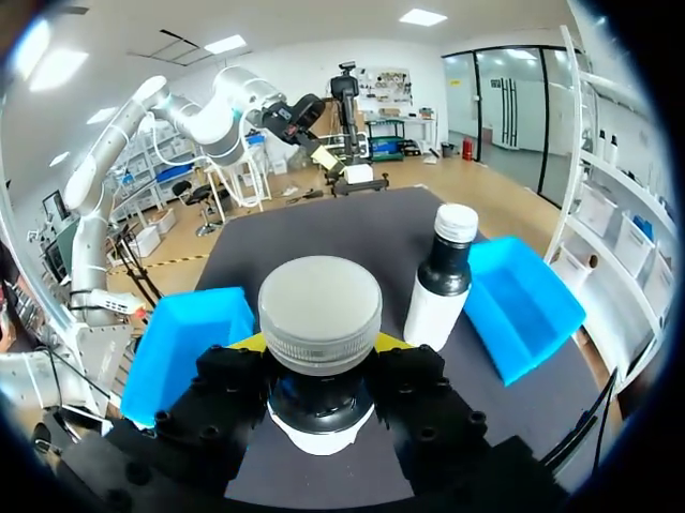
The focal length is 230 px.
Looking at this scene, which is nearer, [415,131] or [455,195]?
[455,195]

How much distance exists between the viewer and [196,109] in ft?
1.392

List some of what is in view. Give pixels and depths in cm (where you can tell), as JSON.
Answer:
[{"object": "grey-capped bottle", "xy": [319, 307], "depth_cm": 7.5}, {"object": "dark table", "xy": [354, 229], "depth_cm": 55.1}, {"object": "blue bin", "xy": [534, 319]}]

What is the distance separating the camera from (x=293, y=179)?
3.372 meters

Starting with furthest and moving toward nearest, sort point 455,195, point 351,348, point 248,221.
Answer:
point 455,195 → point 248,221 → point 351,348

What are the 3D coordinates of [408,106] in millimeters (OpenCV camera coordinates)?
(1399, -3035, 3744)

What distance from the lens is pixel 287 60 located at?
2.825 m

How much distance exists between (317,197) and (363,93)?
8.529ft

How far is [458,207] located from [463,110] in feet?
16.155

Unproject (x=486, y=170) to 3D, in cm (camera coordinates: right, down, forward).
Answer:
(252.7, -146.2, 317.4)

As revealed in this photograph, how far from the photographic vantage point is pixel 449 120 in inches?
155.43

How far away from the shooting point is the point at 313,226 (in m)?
0.582

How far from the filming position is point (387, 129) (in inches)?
148.80

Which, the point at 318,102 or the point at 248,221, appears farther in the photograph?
the point at 248,221

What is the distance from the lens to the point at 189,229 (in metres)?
2.388

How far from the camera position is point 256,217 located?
65.5cm

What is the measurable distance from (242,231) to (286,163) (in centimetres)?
365.0

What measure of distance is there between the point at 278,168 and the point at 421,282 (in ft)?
13.377
